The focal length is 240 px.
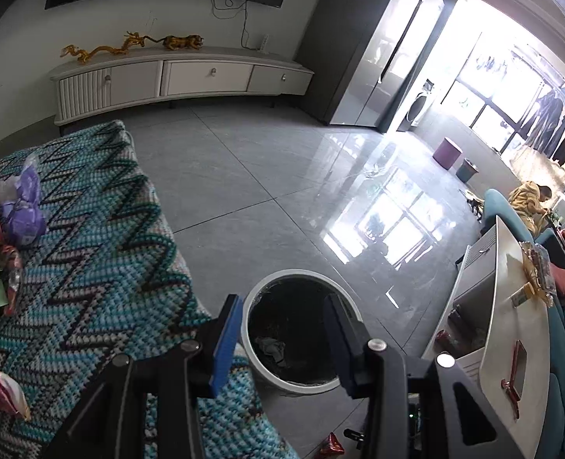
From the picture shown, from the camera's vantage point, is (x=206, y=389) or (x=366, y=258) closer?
(x=206, y=389)

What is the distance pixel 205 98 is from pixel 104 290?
1.730m

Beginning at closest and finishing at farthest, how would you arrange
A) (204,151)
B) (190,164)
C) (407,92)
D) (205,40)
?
(190,164) → (204,151) → (205,40) → (407,92)

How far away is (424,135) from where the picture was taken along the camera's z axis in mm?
3073

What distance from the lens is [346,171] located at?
1397mm

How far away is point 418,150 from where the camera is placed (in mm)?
2504

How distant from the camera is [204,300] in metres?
0.631

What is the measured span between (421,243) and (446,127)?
2838 mm

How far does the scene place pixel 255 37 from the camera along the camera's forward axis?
136.1 cm

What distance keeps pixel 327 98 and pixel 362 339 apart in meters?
1.937

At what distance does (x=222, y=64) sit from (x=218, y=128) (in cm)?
42.5

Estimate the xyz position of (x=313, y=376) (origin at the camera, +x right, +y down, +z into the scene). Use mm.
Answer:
(68, 322, 451)

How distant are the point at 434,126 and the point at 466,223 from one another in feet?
6.757

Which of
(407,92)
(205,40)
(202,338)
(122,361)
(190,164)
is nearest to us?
(122,361)

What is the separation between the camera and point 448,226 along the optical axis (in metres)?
1.493

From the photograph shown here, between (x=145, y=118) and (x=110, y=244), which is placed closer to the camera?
(x=110, y=244)

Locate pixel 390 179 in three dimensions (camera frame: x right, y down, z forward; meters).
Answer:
(0.770, -0.360, 1.569)

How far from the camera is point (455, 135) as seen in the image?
2708 millimetres

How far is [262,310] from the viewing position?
20.84 inches

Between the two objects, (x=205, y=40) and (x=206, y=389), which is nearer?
(x=206, y=389)

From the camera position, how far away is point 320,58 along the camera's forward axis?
5.073 feet

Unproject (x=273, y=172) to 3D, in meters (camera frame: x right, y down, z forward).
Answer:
(-0.042, -0.273, 1.132)

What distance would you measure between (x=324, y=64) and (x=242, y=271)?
1.718m
